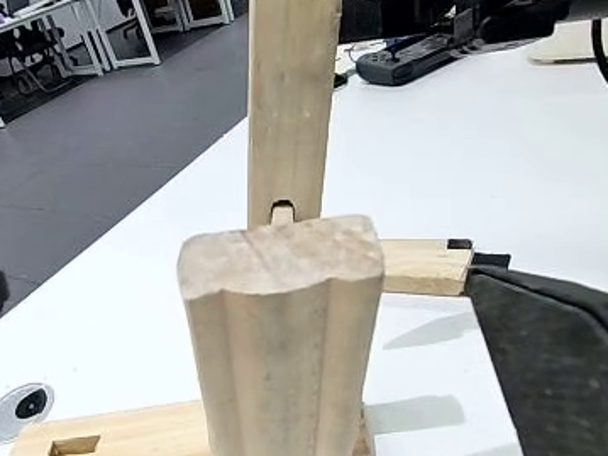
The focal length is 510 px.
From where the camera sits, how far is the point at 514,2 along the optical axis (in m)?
0.217

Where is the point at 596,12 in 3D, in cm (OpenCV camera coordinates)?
(12.5, -9.1, 23.8)

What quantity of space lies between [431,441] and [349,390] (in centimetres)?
19.9

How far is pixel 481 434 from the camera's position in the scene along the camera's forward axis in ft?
0.995

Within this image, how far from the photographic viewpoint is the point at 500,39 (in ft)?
0.734

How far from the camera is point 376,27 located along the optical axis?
0.234 metres

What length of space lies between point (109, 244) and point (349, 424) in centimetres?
54.3

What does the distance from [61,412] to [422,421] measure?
0.912 feet

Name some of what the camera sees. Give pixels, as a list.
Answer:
- upright leg (285, 404)

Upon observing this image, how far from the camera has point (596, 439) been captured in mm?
66

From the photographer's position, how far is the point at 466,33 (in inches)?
8.77

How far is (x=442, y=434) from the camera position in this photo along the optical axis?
308 mm

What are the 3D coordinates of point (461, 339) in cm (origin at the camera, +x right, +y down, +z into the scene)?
(11.4, 8.2, 37.4)

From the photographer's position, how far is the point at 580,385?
69mm
